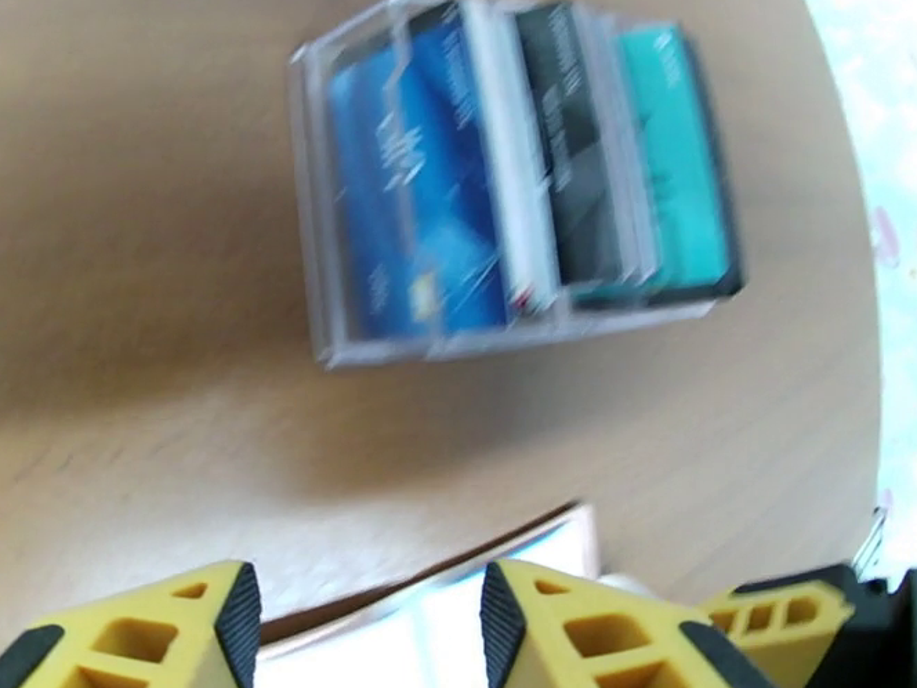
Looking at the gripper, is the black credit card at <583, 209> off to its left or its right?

To grasp the black credit card at <583, 209>, the jaws have to slide right.

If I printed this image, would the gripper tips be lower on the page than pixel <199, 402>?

Yes.

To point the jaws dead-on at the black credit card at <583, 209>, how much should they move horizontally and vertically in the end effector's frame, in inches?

The alignment correction needed for the black credit card at <583, 209> in the gripper's frame is 2.1 in right and 1.4 in up.

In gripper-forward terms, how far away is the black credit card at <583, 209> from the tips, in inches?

Measured along the approach axis, the fingertips are short of the black credit card at <583, 209> by 3.2 in.

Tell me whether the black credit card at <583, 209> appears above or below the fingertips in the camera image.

The black credit card at <583, 209> appears above the fingertips in the camera image.

